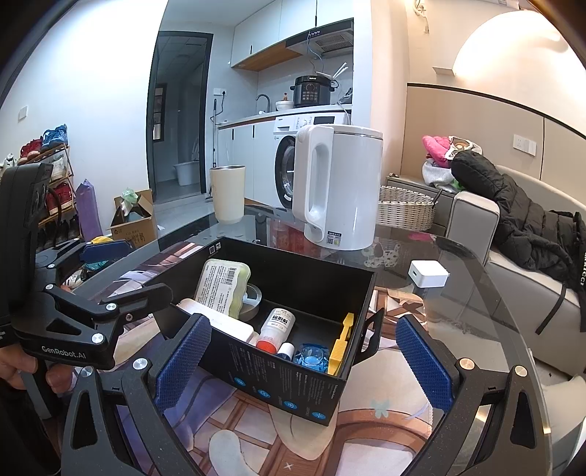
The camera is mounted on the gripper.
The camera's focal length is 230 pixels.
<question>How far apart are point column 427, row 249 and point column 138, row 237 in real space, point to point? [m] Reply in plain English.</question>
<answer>My estimate is 1.545 metres.</answer>
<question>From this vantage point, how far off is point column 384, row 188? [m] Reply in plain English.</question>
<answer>1.126 metres, roughly.</answer>
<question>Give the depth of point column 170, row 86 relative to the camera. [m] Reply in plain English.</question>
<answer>The camera is 3.006 metres from point column 170, row 86.</answer>
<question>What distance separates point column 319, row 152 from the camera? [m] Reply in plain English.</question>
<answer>The camera is 0.326 metres from point column 319, row 152.</answer>
